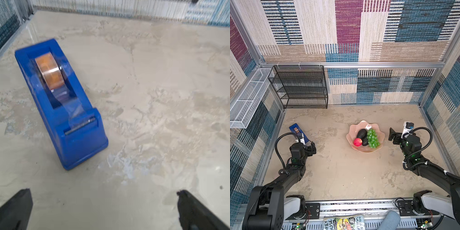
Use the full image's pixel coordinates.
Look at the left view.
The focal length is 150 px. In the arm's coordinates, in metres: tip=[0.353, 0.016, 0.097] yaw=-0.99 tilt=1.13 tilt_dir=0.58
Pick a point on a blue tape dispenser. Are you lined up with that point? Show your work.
Blue tape dispenser: at (61, 104)
Where the gripper would land, going straight down: (101, 216)
Offset right in the image ~ -0.046 m
Offset up in the image ~ 0.096 m
Image right, in the arm's axes = (cos(yaw), sin(yaw)) = (cos(-0.99), sin(-0.99)) = (0.549, -0.836)
Image up, in the arm's axes = (-sin(yaw), cos(yaw)) = (0.836, 0.549)
Move = offset right * image right + offset up * image up = -0.046 * (0.549, -0.836) + 0.096 * (0.836, 0.549) = (0.055, 0.091) m
Goal = tip + move = (0.353, 0.016) + (0.055, 0.091) = (0.408, 0.107) m
Length of the move = sqrt(0.055**2 + 0.091**2) = 0.106 m
Lined up (within 0.02 m)? 0.106 >= 0.02, so no
